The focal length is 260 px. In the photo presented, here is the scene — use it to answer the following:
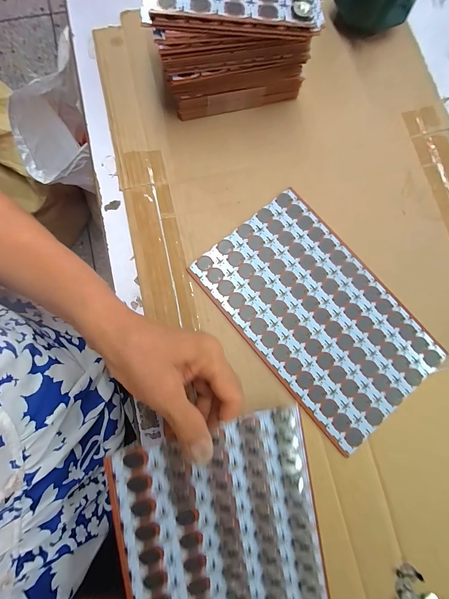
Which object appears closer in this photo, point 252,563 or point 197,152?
point 252,563

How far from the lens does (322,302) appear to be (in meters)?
0.291

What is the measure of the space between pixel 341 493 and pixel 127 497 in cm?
20.1

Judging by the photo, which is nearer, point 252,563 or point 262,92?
point 252,563

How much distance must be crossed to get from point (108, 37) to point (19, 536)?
533 mm

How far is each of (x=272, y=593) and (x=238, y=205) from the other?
0.359m

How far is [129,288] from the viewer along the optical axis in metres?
0.283

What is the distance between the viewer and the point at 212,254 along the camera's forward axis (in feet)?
0.954

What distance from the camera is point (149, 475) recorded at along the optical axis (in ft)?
0.636

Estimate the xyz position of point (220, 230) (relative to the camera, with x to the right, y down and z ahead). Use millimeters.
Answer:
(-5, -79, 297)

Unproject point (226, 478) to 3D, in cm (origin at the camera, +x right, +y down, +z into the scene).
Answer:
(0.1, 13.8, 20.5)

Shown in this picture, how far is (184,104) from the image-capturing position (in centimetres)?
29.7

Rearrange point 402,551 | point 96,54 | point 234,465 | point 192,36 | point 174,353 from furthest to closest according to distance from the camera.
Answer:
1. point 96,54
2. point 402,551
3. point 192,36
4. point 234,465
5. point 174,353

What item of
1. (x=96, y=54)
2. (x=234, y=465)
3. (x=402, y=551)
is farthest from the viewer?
(x=96, y=54)

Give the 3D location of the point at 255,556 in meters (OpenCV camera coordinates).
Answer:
(0.024, 0.206, 0.215)

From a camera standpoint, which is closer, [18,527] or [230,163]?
[18,527]

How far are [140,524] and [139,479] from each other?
32mm

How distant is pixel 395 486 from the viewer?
11.80 inches

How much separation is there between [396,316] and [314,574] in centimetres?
24.9

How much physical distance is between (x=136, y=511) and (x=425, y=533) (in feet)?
0.947

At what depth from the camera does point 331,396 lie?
0.275 metres

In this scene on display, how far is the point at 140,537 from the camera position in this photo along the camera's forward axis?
19.2 cm

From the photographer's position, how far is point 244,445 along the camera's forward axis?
0.695 ft
